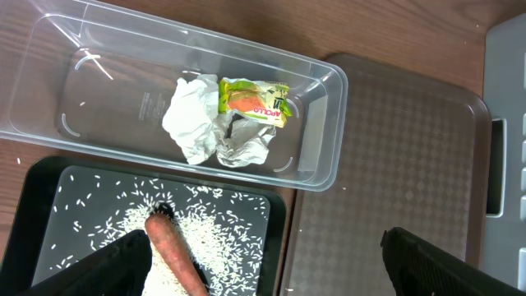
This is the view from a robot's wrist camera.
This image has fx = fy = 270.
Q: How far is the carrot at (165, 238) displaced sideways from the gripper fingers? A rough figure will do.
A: 0.11 metres left
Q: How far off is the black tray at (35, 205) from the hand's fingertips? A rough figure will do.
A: 0.31 metres
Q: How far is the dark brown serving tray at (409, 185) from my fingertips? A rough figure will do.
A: 0.37 metres
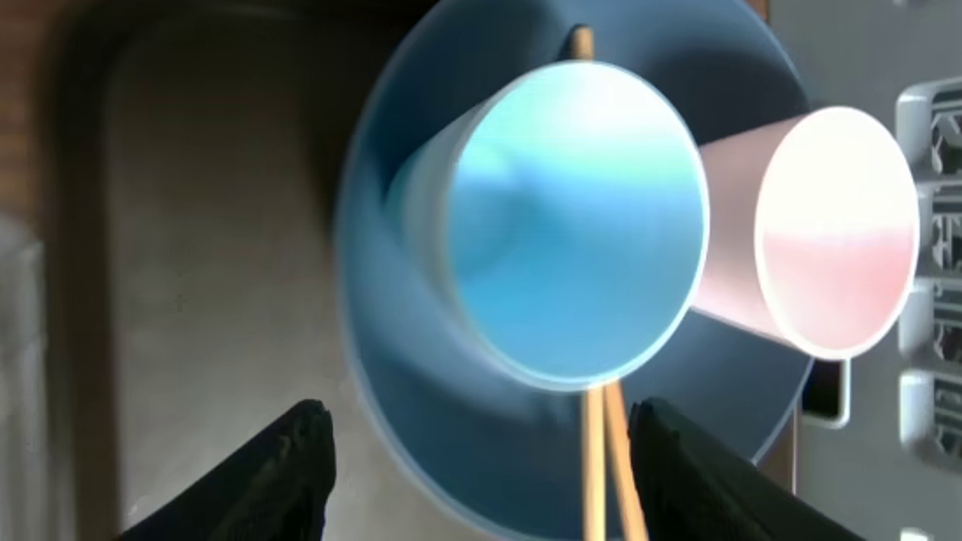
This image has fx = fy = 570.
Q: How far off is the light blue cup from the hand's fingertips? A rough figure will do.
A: 0.13 metres
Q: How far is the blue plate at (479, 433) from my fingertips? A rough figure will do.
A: 0.12 metres
